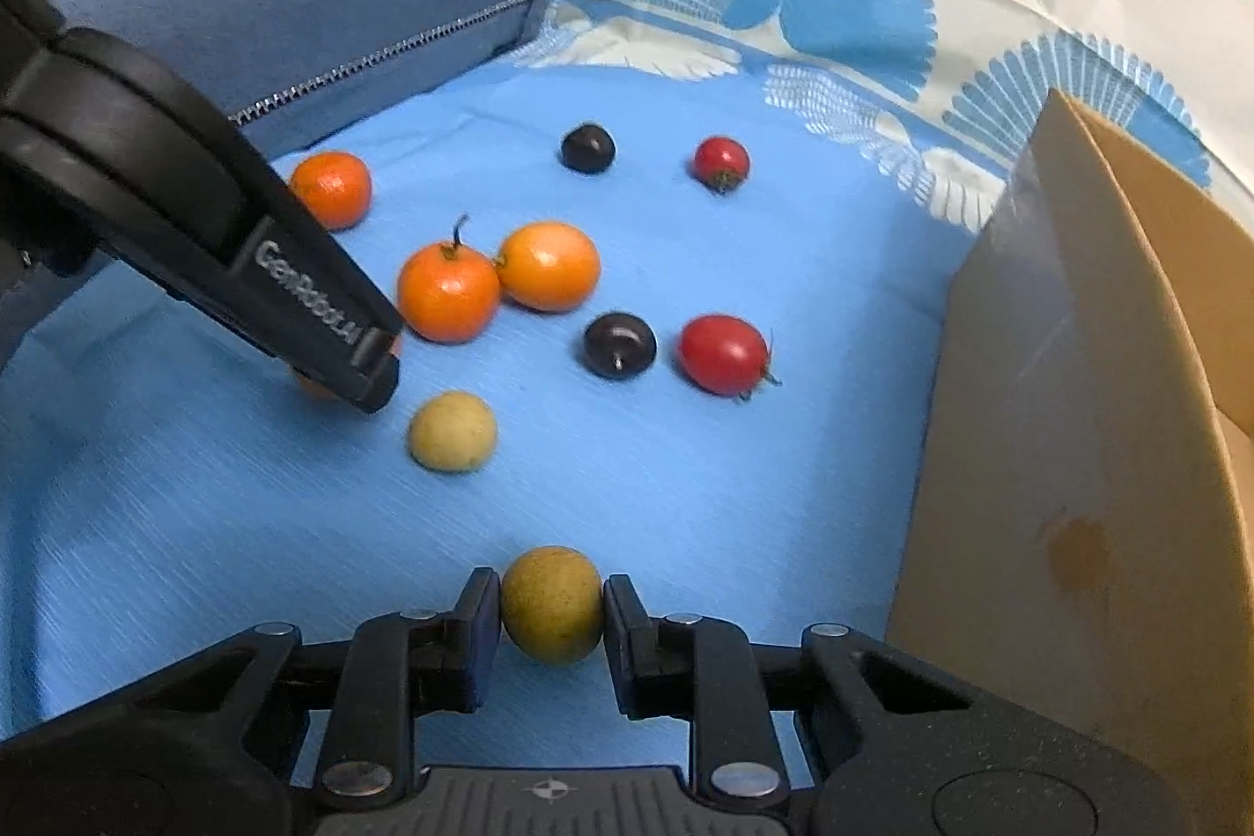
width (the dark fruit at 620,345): 2.7 centimetres
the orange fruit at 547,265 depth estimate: 24.4 centimetres
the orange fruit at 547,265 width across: 3.9 centimetres
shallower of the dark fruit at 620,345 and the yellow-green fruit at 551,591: The yellow-green fruit
